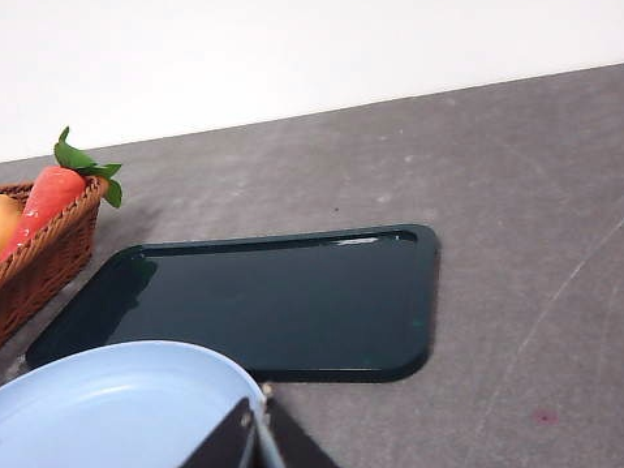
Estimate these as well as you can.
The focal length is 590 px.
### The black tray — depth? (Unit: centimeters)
Estimated at 36.5 cm.

